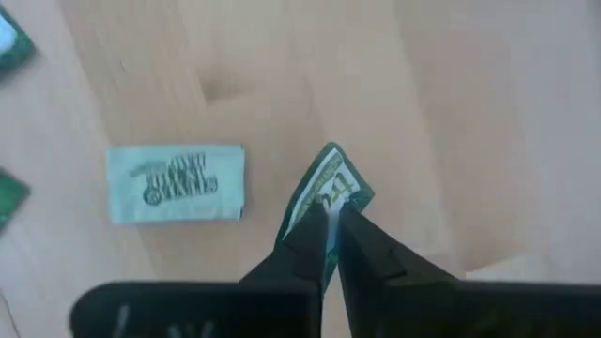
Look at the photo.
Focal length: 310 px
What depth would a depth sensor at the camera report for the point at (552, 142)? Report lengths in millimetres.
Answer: approx. 144 mm
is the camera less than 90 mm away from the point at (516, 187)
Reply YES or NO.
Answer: NO
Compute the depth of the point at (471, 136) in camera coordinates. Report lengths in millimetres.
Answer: approx. 142 mm
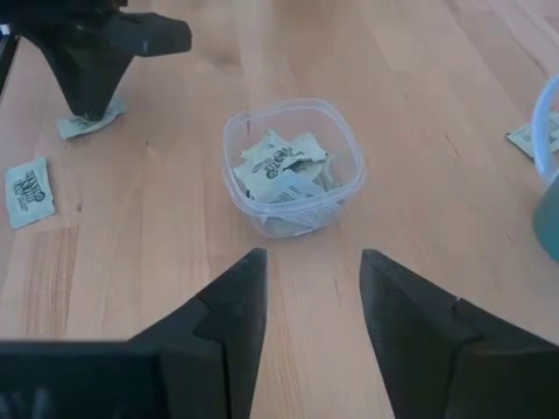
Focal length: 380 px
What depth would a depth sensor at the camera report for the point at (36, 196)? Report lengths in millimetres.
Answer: approx. 291 mm
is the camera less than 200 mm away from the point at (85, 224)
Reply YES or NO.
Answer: NO
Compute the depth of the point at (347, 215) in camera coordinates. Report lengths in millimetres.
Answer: approx. 278 mm
